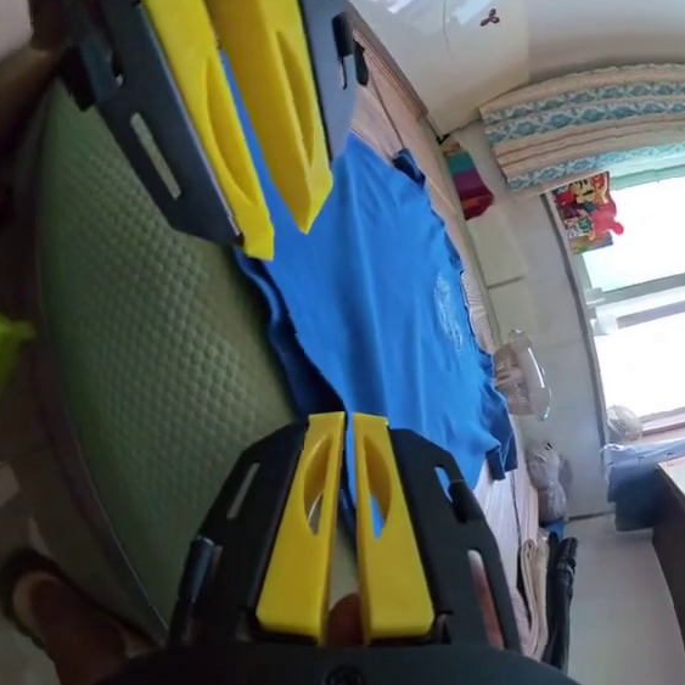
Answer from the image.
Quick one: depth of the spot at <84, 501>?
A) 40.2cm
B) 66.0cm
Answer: B
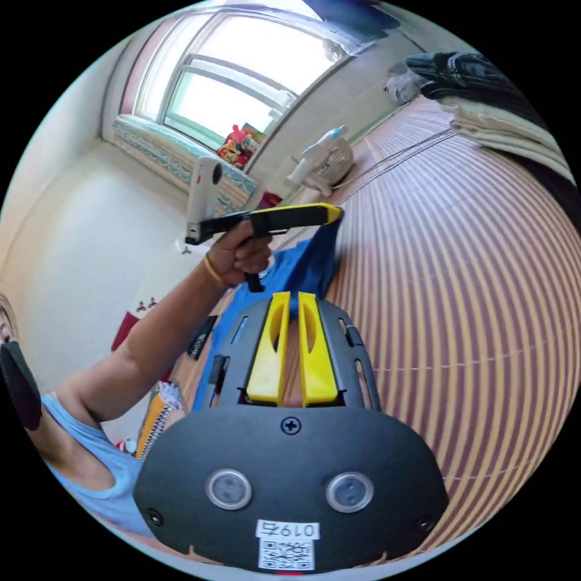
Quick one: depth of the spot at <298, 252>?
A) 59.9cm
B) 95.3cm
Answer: A
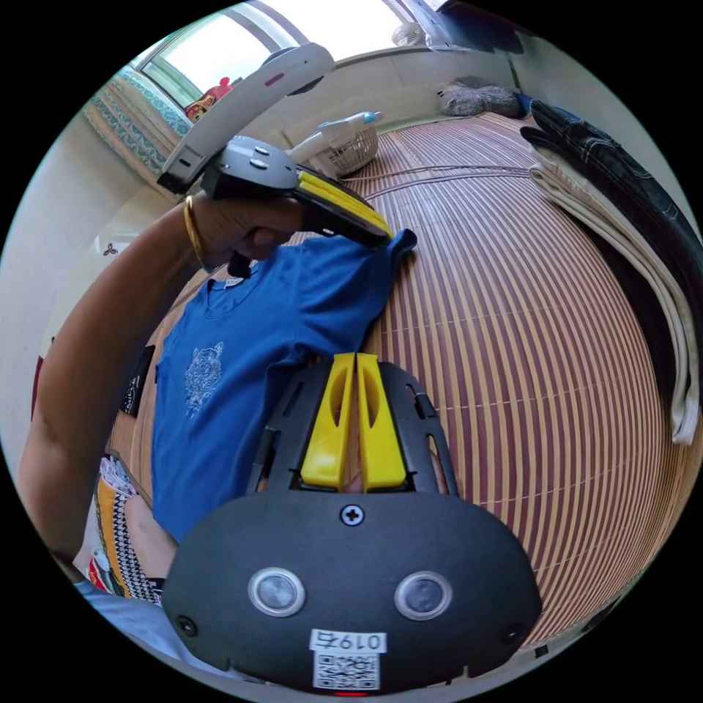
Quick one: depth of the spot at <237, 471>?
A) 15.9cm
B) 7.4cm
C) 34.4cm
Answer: C
